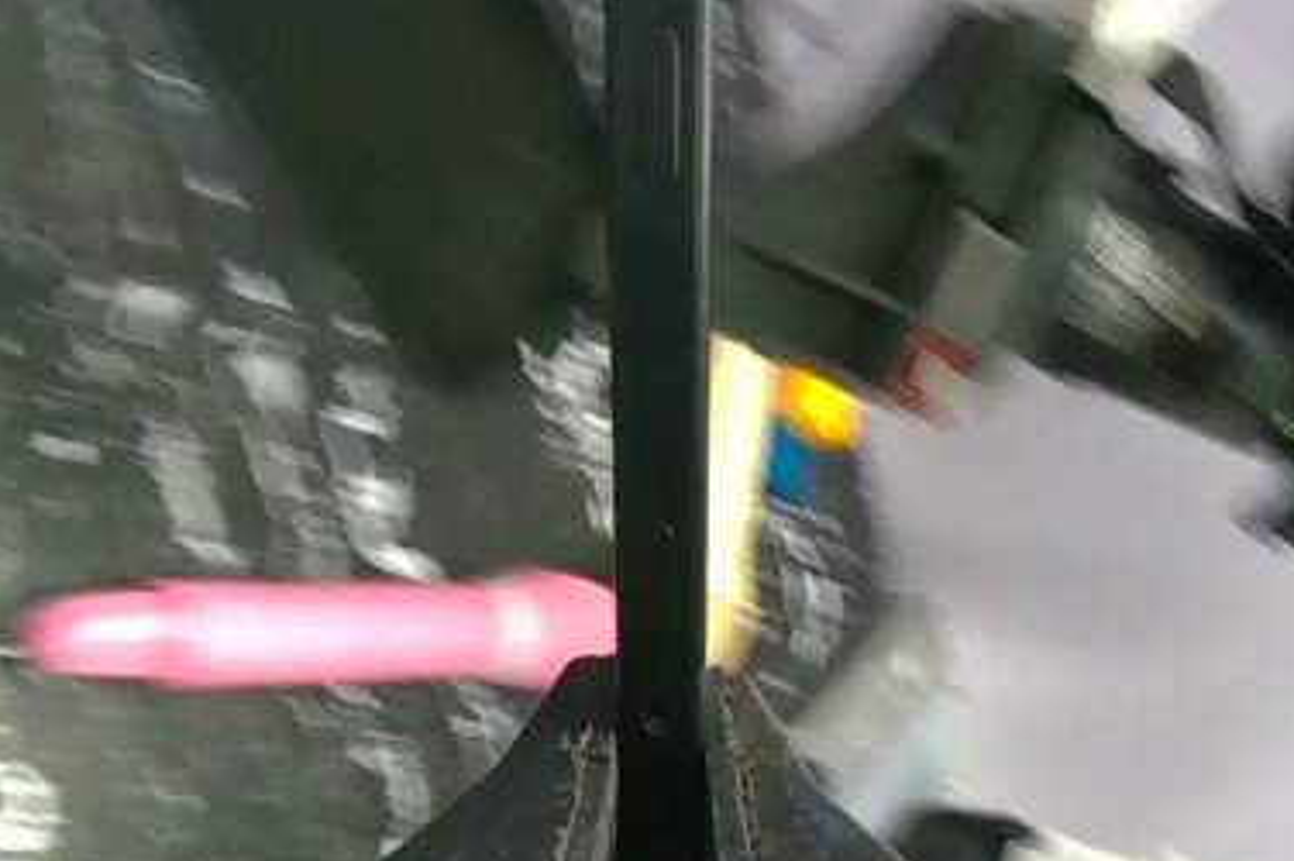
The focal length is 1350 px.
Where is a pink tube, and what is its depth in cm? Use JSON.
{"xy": [180, 631], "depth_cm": 38.1}
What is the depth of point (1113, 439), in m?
0.776
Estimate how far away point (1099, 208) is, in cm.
33.2
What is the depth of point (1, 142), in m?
0.376
